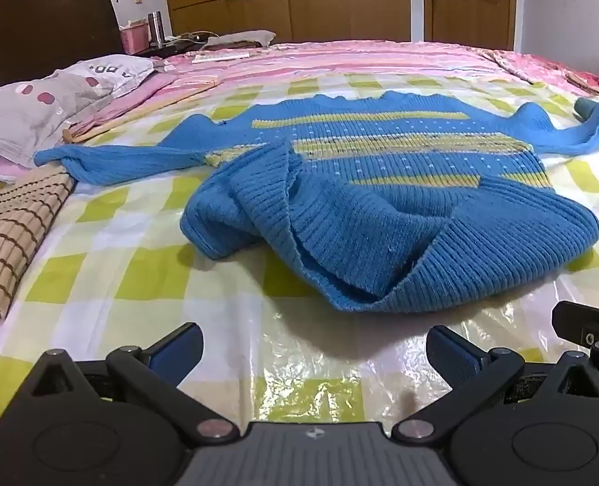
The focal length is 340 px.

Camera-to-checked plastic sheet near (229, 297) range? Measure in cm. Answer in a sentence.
Seen from the camera, the checked plastic sheet near (229, 297) lies at a depth of 21.6 cm.
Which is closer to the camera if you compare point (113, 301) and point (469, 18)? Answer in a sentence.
Of point (113, 301) and point (469, 18), the shallower in depth is point (113, 301).
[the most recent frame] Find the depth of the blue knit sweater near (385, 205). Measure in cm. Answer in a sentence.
Measured from the camera, the blue knit sweater near (385, 205) is 19.9 cm away.
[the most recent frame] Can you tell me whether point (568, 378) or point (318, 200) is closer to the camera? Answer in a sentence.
Looking at point (568, 378) and point (318, 200), what sits nearer the lens is point (568, 378).
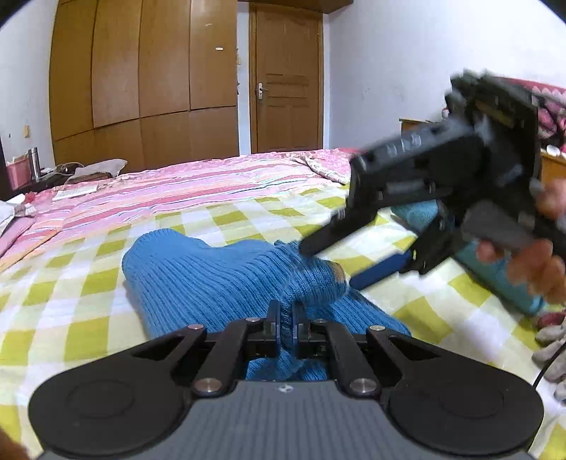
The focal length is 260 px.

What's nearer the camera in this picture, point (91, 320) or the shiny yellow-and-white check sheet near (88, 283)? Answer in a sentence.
Of point (91, 320) and the shiny yellow-and-white check sheet near (88, 283), nearest the camera position is point (91, 320).
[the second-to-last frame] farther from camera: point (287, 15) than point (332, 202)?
yes
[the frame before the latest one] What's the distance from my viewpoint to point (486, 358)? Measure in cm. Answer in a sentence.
Point (486, 358) has a depth from the camera of 9.1 cm.
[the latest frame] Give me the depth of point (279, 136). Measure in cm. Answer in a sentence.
Point (279, 136) is at a depth of 279.3 cm.
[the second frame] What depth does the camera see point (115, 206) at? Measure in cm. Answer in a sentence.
The camera's distance to point (115, 206) comes out to 63.0 cm.
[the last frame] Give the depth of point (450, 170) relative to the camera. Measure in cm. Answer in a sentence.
The z-distance from the camera to point (450, 170) is 11.3 cm.
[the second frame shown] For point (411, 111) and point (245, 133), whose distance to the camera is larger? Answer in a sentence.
Seen from the camera, of point (411, 111) and point (245, 133) the further one is point (245, 133).
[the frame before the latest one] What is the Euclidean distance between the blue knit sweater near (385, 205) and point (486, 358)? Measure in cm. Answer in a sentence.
Taking depth into account, the blue knit sweater near (385, 205) and point (486, 358) are 12.3 cm apart.
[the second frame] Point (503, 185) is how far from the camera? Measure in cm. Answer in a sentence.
Point (503, 185) is at a depth of 10.9 cm.
